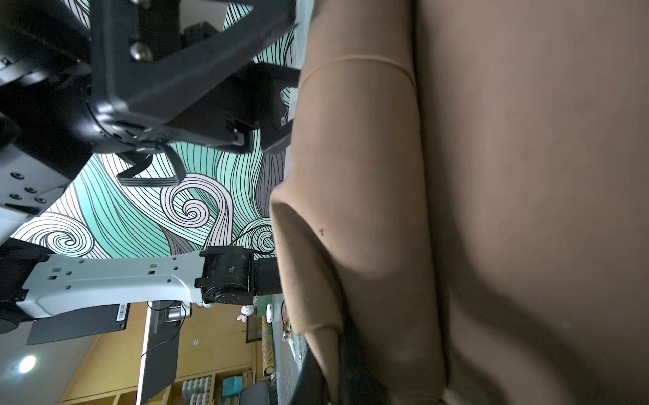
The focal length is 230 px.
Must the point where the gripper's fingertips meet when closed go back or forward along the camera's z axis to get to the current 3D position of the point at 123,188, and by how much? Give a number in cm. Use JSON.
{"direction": "forward", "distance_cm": 47.5}

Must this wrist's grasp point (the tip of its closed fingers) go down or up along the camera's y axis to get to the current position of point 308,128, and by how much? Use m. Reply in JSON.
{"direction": "up", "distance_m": 0.073}

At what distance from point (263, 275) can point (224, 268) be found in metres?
0.065

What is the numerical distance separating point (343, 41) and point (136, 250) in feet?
2.712

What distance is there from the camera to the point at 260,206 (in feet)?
2.197

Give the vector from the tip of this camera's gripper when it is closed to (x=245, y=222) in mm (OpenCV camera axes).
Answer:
(-248, 11, 591)

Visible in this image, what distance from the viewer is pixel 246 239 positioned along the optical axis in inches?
28.04

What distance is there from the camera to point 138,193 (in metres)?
0.585

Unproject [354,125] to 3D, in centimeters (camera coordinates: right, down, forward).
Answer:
(0.8, -2.1, 6.9)

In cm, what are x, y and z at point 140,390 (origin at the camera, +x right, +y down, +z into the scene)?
(-49.6, 46.9, 60.1)

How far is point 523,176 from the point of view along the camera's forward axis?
53mm

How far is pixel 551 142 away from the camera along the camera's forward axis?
0.049m

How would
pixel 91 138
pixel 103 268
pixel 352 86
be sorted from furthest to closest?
pixel 103 268, pixel 91 138, pixel 352 86

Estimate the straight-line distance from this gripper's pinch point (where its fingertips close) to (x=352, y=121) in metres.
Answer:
0.078

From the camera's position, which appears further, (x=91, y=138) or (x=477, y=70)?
(x=91, y=138)

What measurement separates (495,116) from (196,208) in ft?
2.324

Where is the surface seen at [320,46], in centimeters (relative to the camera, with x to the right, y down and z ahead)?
(-0.2, -5.0, 7.8)

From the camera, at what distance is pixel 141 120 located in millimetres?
102

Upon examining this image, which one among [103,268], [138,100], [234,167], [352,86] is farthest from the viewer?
[234,167]

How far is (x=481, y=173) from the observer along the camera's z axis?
0.062 meters

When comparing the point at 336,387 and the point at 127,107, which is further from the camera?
the point at 127,107

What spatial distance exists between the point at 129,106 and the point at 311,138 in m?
0.080

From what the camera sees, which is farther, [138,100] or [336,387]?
[138,100]

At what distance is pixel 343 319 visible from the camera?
85 millimetres

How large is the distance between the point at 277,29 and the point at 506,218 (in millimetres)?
95

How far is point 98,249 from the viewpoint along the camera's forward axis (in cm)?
63.2

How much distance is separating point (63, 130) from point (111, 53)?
0.341 feet
